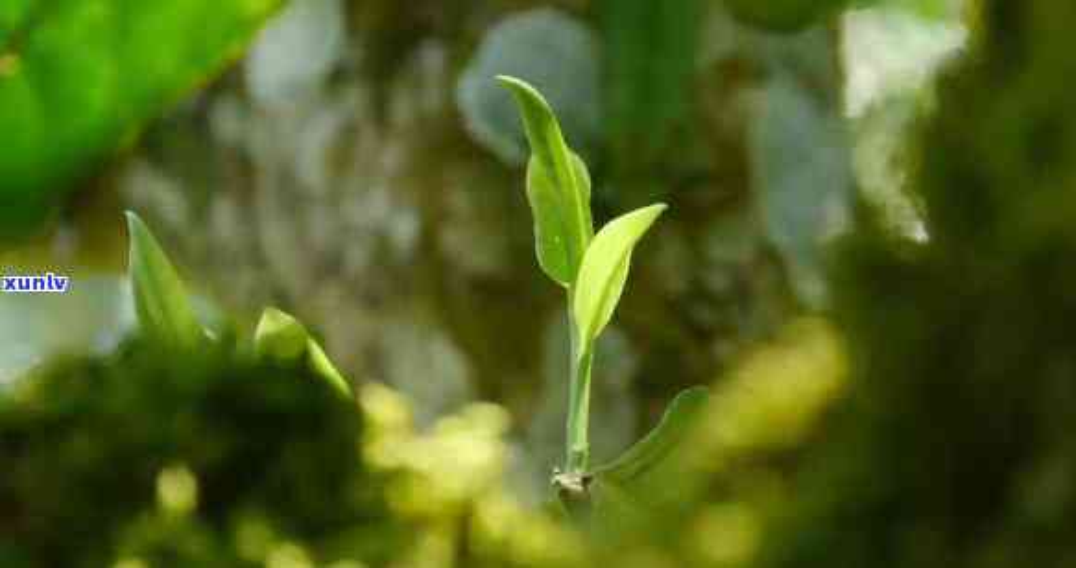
**Question:** Straight-line distance, the tea plant sprout located at (585, 290) to the thin green stem located at (578, 402)? A rough figure will do.
**Answer:** 17 mm.

**Question:** Find the distance between the tea plant sprout located at (585, 290) and the camera. A rough figure will do.
**Answer:** 394 mm.

**Question:** How far is the green leaf located at (554, 189) from me, looking through this camera? A rough figure will do.
**Answer:** 408 mm.

**Question:** Looking at this photo, what's the depth of the dark green leaf located at (657, 439)? A rough figure will do.
**Answer:** 385 mm.

**Question:** depth from camera for the thin green stem located at (578, 402)
A rough figure will do.
**Answer:** 392 mm.

